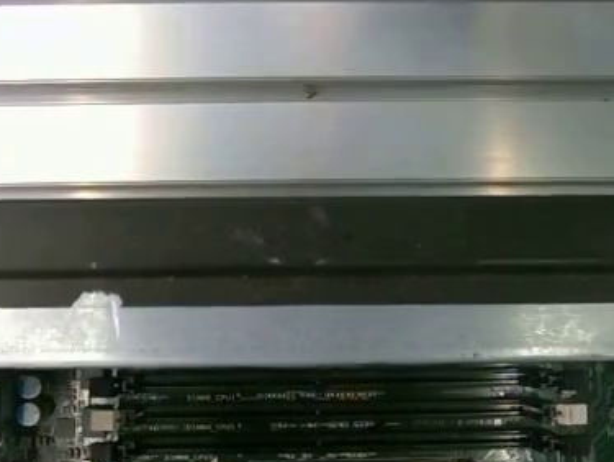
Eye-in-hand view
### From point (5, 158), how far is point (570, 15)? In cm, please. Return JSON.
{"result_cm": 22.6}

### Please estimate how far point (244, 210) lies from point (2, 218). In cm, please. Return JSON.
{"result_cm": 2.7}

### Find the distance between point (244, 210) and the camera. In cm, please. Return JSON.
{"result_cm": 7.1}

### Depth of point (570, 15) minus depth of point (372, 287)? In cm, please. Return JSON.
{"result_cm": 19.7}

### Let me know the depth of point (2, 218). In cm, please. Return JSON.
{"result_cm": 6.9}

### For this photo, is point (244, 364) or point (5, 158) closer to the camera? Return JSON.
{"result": "point (244, 364)"}

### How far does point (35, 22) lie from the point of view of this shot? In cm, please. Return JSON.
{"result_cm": 25.1}

